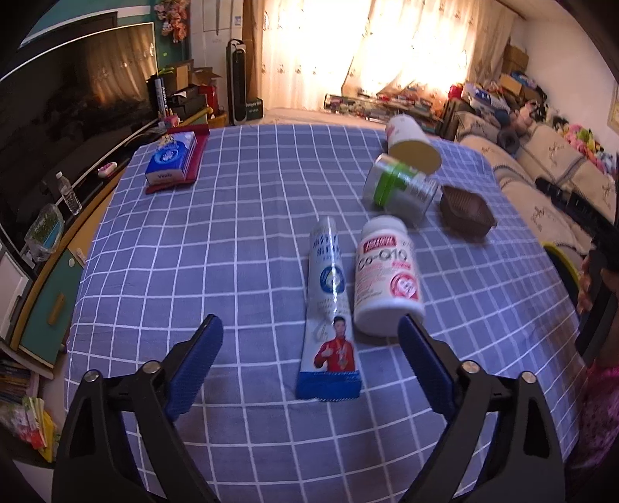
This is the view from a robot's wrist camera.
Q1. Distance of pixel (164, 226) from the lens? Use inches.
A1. 8.3 inches.

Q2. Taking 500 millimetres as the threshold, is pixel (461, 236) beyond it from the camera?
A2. No.

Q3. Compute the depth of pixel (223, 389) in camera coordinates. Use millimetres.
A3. 128 millimetres.

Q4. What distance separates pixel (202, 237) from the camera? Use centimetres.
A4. 20.6 centimetres.

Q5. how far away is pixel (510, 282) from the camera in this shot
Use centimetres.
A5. 19.8 centimetres.

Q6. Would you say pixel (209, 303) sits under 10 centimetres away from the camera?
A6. No.

